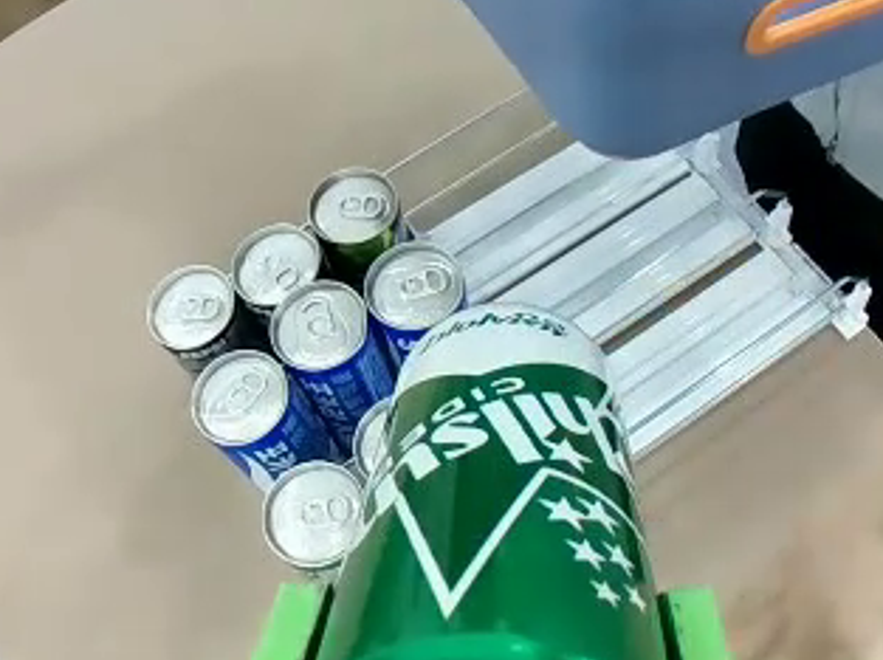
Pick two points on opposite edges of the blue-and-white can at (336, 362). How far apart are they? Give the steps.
Real size ≈ 4.4 cm
Edge pixels: (301, 386), (374, 338)
Apparent size = √((374 - 301)² + (386 - 338)²) = 87 px
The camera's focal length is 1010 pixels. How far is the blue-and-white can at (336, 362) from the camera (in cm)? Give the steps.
Distance from the camera = focal length × real size / apparent size = 1010 × 4.4 / 87 = 51.1 cm
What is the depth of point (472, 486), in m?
0.133
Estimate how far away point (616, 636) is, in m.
0.110
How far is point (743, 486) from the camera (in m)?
0.595
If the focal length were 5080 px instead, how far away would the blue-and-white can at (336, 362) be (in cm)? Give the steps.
Distance from the camera = focal length × real size / apparent size = 5080 × 4.4 / 87 = 256.9 cm
